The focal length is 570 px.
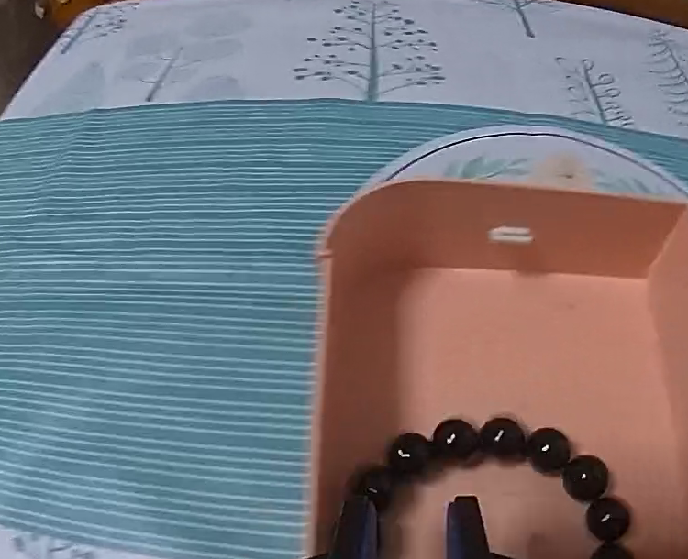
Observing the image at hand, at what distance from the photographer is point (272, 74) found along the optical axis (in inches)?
11.58

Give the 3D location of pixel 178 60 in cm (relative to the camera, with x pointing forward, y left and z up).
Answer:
(31.1, 10.1, 13.2)

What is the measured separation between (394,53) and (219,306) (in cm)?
18.5

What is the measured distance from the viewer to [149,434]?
17.6cm

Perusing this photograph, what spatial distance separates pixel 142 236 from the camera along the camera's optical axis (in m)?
0.228

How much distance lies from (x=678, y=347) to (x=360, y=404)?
110mm

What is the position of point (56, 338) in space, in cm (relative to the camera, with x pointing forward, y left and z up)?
(20.0, 11.3, -1.9)

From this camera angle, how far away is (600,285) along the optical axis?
0.657 feet

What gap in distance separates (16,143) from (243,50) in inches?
5.57

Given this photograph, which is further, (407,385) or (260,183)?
(260,183)

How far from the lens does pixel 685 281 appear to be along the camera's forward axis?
168 millimetres

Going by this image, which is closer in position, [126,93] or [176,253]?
[176,253]

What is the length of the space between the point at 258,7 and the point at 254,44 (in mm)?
53

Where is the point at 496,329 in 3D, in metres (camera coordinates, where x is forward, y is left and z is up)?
(0.192, -0.053, -0.017)

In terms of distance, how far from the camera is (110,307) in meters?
0.207

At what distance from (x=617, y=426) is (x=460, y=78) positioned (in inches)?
7.92

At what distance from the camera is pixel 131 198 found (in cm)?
24.3

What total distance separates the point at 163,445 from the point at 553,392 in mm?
131

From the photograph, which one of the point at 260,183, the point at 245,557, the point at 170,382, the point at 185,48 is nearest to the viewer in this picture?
the point at 245,557

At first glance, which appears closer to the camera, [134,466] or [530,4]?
[134,466]

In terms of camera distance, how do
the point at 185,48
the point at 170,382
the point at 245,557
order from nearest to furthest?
the point at 245,557 → the point at 170,382 → the point at 185,48

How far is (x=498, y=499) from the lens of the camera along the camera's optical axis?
0.510ft

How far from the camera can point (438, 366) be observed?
18.4 cm
